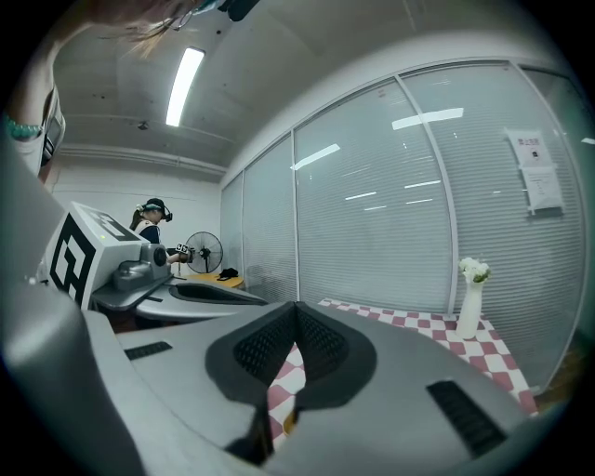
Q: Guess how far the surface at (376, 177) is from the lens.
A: 78.5 centimeters
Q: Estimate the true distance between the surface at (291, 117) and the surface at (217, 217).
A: 236.4 centimeters
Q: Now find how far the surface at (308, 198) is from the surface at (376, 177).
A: 55.5 centimeters
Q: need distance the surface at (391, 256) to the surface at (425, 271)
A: 20.4 centimeters
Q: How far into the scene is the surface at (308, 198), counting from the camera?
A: 115.7 centimeters
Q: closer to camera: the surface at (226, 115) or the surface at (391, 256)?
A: the surface at (391, 256)
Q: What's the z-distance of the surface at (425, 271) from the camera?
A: 58.5 centimeters
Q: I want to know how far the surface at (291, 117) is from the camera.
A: 133.1 centimeters
